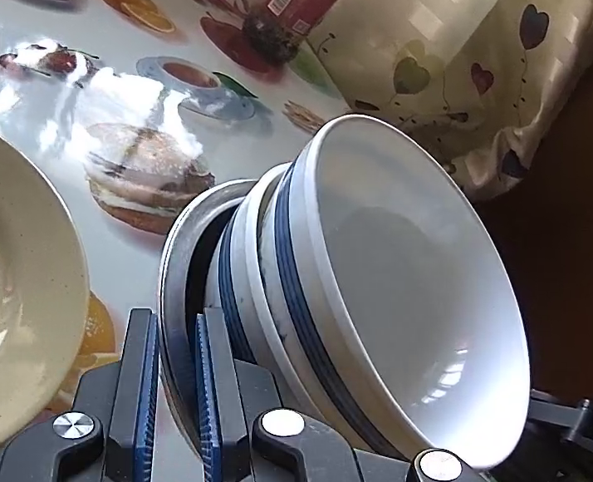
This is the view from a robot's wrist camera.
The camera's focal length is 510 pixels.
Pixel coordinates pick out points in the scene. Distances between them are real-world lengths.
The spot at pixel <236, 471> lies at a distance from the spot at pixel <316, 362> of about 3.7 cm.
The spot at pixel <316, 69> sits 58.8 cm from the camera.
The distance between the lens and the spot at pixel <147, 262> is 25.1 cm.
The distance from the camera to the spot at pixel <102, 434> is 7.5 cm.
